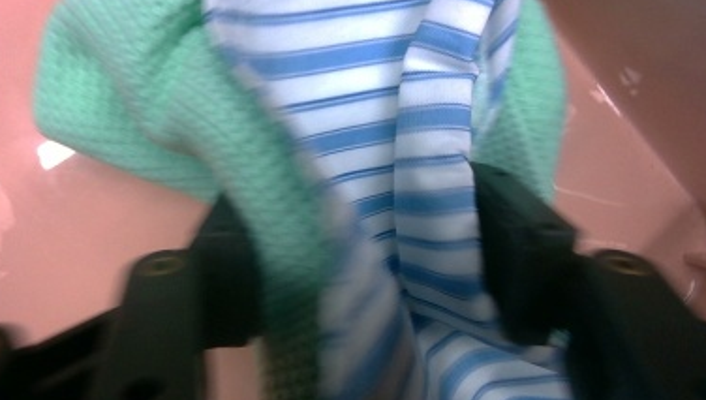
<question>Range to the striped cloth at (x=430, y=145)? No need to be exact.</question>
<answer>9 cm.</answer>
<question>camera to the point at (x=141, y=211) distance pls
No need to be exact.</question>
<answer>12 cm.</answer>
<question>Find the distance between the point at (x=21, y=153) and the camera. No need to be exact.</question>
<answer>12 cm.</answer>
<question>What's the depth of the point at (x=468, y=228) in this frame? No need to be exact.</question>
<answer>9 cm.</answer>
